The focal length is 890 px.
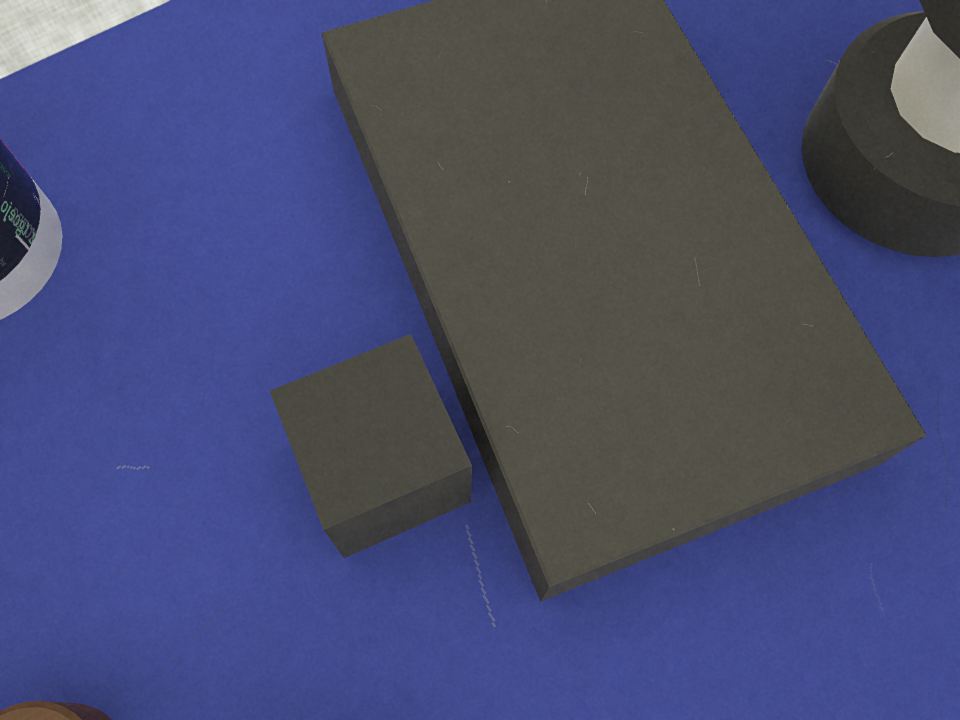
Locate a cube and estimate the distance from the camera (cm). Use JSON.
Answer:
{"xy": [374, 445], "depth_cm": 20.7}

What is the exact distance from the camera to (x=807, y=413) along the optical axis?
22.1 centimetres

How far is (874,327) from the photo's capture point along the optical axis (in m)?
0.261

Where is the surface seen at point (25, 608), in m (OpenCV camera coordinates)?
(-0.116, 0.063, 0.227)

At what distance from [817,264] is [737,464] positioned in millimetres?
62

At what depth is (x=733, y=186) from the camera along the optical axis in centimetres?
24.6

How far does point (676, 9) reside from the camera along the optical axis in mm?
306

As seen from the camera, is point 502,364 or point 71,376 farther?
point 71,376

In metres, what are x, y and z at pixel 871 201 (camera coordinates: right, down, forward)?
(0.112, -0.045, 0.255)

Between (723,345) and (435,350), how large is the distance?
8.0 cm

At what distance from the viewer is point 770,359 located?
0.226m

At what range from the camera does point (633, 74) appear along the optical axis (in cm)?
26.0

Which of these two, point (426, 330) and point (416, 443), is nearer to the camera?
point (416, 443)

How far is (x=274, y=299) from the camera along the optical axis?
261mm

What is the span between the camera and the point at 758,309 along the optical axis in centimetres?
23.1

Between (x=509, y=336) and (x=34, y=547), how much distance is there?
0.446 feet

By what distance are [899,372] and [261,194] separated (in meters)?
0.197
